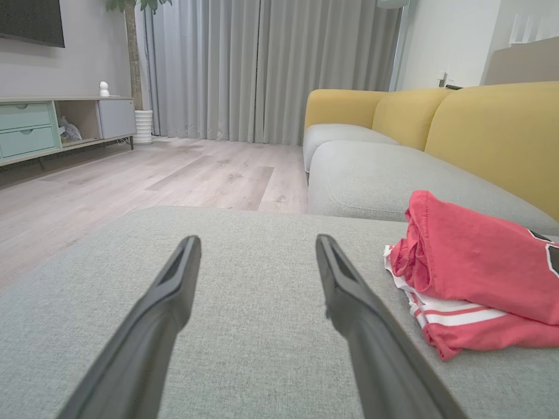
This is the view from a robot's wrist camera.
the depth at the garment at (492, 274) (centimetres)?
It's 26.3 cm away.
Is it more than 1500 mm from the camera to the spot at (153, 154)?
yes
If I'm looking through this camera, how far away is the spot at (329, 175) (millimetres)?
Somewhere near 953 mm.
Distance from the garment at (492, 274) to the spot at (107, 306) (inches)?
They're about 13.8 in apart.
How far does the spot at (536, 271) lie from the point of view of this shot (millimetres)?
Estimated at 277 mm.
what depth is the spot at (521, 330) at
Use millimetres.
Depth: 238 mm.
